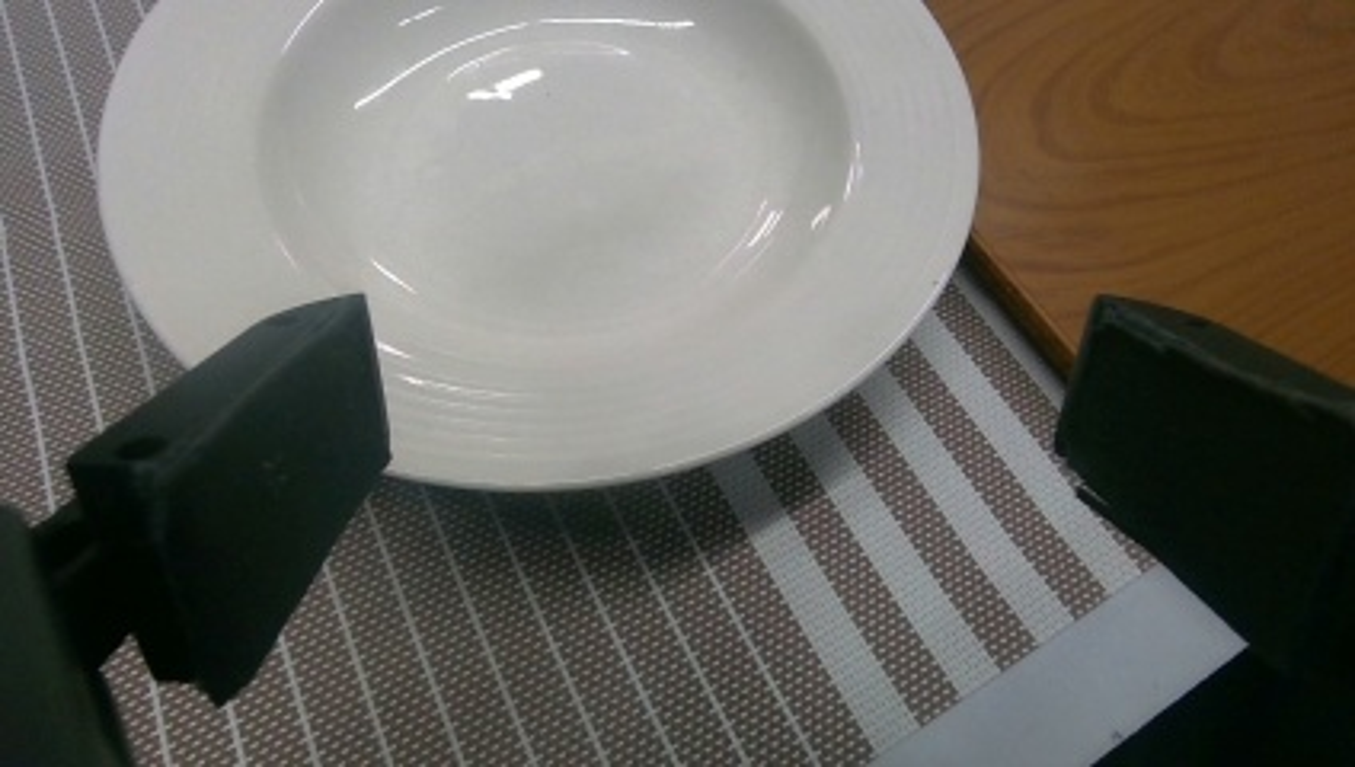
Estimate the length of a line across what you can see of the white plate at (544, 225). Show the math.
Physical size ~ 19.1 cm
Opposite edges: (113, 244), (963, 244)
Size in pixels = 963 - 113 = 850 px
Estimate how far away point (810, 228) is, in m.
0.178
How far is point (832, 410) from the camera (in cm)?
17.8
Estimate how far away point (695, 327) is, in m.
0.169
